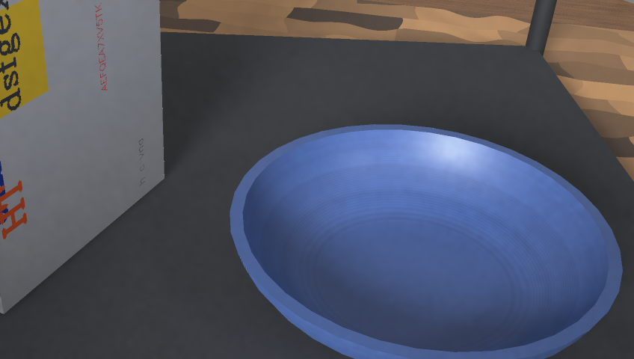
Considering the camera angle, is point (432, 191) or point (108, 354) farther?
point (432, 191)

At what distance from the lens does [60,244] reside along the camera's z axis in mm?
200

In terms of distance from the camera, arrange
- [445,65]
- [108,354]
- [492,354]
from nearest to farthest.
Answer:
[492,354] < [108,354] < [445,65]

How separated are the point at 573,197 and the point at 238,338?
9.2cm

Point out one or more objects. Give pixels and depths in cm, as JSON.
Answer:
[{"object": "bowl", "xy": [424, 245], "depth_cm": 21.6}]

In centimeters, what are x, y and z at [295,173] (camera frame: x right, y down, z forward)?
(-0.6, -0.2, 21.8)

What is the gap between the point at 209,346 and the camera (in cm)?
18.5

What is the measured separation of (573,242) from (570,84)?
148 millimetres

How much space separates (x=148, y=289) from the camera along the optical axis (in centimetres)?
19.9

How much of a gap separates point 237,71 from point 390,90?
57 millimetres

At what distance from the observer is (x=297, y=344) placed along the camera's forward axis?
188 mm

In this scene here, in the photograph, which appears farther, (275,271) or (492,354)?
(275,271)

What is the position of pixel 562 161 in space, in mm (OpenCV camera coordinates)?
(80, -6, 267)

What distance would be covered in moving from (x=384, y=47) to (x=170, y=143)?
113mm

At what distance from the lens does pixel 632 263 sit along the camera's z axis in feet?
0.733

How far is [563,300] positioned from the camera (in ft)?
0.631

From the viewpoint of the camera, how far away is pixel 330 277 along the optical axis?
20.2 cm

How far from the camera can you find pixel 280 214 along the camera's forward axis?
0.690ft
